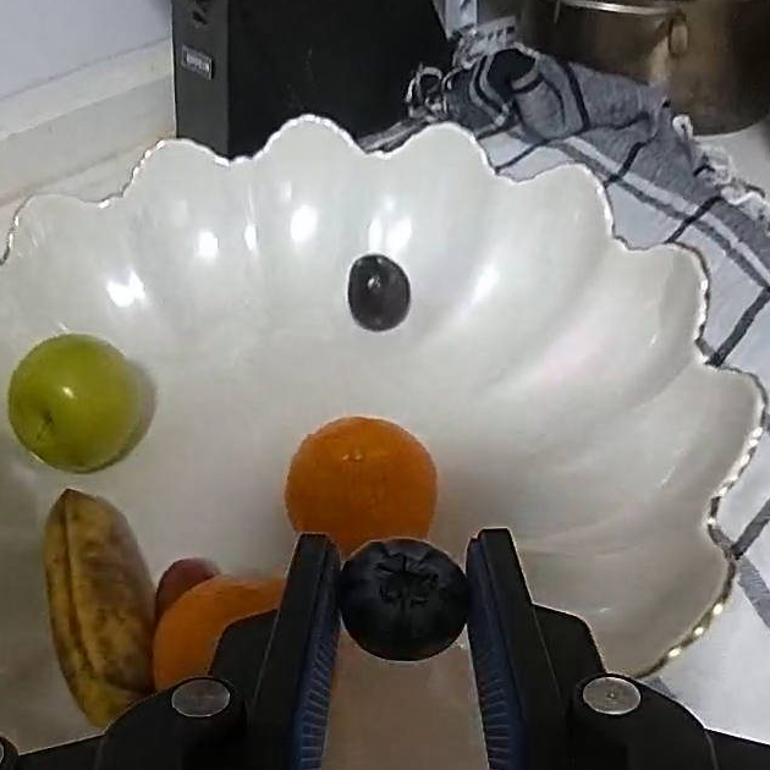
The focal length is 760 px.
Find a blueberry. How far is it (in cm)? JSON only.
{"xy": [403, 600], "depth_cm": 11.6}
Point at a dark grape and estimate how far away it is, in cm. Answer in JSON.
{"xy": [378, 292], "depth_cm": 29.8}
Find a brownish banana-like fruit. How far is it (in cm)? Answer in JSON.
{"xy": [95, 603], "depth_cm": 18.9}
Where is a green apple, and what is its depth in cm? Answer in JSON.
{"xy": [73, 416], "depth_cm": 23.9}
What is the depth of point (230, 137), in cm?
39.9
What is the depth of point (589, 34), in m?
0.417
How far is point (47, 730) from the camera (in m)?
0.162
